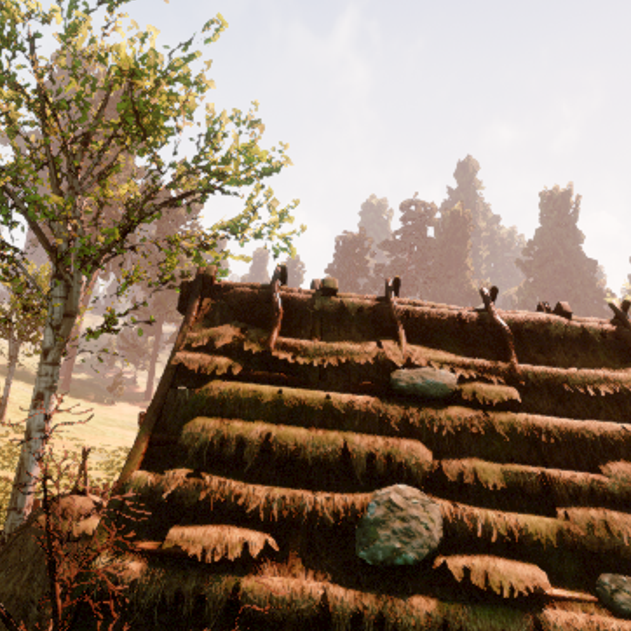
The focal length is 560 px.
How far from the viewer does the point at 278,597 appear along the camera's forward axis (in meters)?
5.51

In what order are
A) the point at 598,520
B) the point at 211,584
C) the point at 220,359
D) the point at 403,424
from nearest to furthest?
the point at 211,584 → the point at 598,520 → the point at 403,424 → the point at 220,359

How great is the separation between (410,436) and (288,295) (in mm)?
3351

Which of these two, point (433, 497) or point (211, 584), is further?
point (433, 497)

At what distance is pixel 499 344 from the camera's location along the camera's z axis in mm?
9123

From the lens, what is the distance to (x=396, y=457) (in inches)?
274

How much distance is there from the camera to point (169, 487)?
634cm

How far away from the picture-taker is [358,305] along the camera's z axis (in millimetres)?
9360

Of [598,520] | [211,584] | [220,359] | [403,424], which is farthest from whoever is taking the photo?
[220,359]

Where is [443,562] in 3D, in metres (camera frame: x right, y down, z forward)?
(1.37, 2.64, 6.16)

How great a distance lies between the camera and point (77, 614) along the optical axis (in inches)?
211

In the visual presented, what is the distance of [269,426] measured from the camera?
23.8 feet

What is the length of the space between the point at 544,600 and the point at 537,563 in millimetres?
438

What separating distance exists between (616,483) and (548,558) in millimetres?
1424

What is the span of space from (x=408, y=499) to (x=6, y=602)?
26.4 ft

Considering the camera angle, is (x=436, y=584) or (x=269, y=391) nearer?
(x=436, y=584)

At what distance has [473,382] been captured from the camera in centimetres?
821

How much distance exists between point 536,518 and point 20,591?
8.87m

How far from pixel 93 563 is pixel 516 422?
17.6 feet

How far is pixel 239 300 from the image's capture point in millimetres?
9331

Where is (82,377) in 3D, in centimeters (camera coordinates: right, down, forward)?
(-3269, 863, 7827)

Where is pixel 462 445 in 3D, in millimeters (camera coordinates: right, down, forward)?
(1902, 1673, 7349)

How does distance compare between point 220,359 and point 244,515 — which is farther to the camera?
point 220,359
